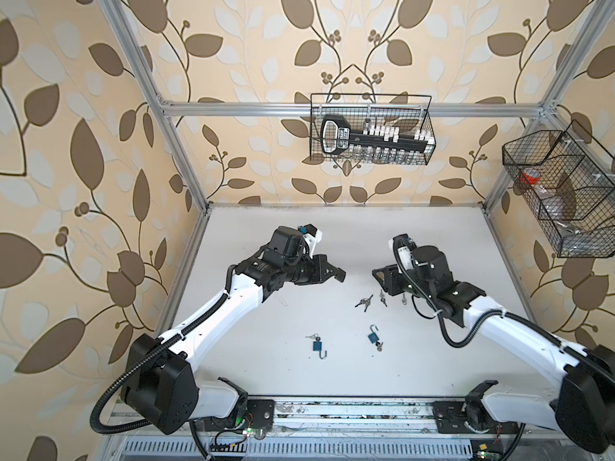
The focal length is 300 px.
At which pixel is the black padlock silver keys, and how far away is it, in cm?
(366, 301), 95.6 cm
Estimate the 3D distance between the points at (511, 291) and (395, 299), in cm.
38.8
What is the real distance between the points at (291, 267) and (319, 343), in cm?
32.5
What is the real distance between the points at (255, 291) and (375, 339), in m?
0.474
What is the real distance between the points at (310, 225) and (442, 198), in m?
0.730
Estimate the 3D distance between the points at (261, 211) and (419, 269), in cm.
76.9
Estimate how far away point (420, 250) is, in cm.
66.0
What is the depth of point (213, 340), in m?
0.480
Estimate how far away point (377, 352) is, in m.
0.861
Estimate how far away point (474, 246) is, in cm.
110.2
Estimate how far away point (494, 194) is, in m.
1.191
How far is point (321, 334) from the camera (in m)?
0.892
